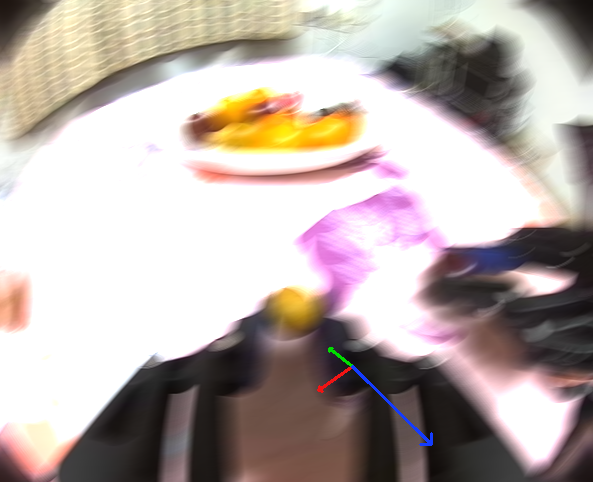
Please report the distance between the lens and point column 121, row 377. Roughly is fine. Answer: 0.09 metres, roughly.
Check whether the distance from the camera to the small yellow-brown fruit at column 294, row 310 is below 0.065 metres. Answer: Nope
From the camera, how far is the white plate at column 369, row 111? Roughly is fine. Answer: It's roughly 0.25 metres from the lens.
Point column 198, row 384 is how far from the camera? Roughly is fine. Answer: Around 0.06 metres.
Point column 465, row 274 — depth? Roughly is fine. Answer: It's roughly 0.10 metres from the lens.
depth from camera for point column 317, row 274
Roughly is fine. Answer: It's about 0.14 metres away.
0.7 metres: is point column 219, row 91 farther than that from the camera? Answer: Nope
